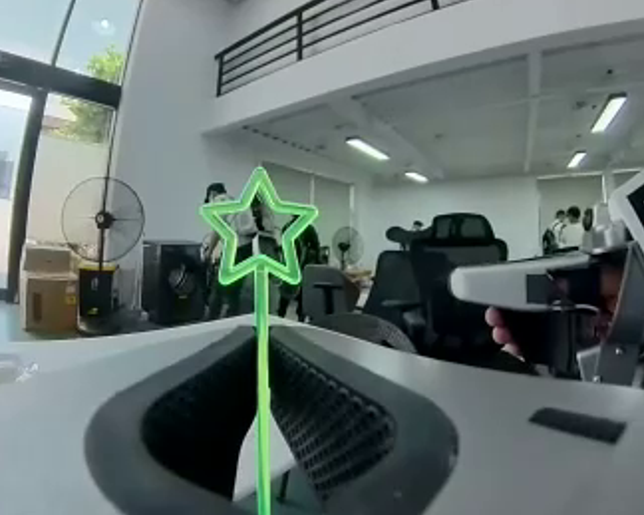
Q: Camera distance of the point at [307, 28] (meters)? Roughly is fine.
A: 3.0 m
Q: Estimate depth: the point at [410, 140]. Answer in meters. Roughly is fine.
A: 5.0 m
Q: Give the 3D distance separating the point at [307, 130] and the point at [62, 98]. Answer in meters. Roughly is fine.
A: 3.6 m
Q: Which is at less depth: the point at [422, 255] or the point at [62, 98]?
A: the point at [422, 255]
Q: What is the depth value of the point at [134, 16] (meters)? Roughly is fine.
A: 2.8 m
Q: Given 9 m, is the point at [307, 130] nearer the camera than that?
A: yes
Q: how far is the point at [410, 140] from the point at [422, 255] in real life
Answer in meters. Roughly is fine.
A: 4.0 m
